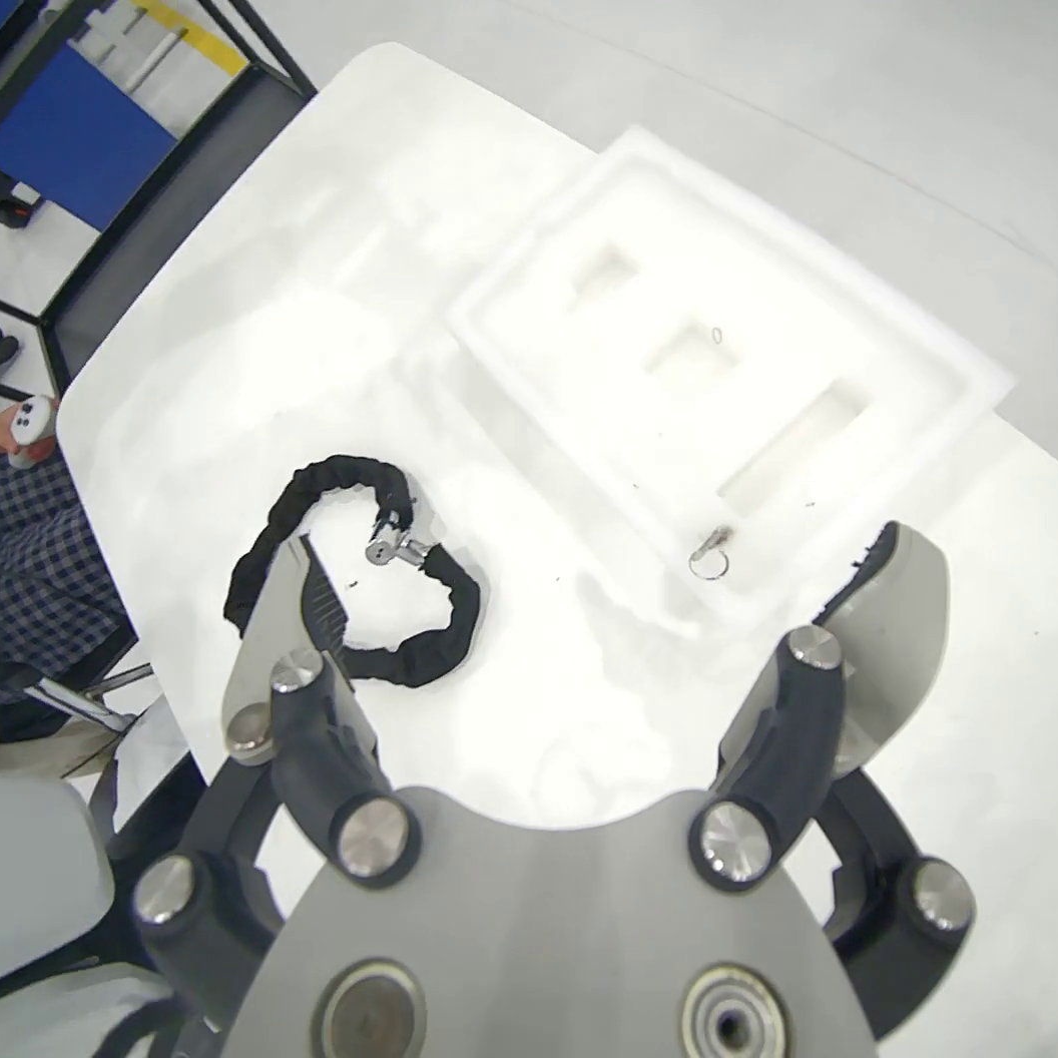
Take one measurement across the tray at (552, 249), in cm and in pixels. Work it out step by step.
Actual size ~ 20.1 cm
Opposite edges: (592, 479), (831, 245)
Apparent size = sqrt((831 - 592)**2 + (479 - 245)**2) = 334 px
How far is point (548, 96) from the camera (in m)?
1.244
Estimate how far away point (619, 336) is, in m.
0.315
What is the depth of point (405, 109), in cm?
46.6
